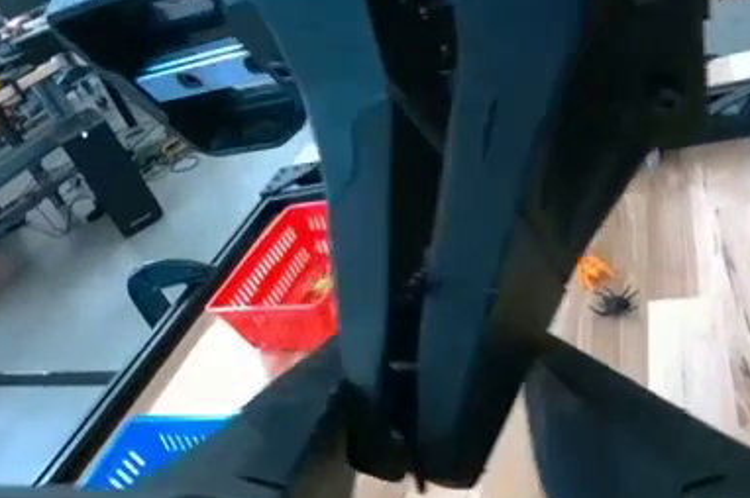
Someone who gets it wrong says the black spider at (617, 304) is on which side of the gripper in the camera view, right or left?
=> left
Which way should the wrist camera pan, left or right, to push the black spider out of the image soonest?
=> left
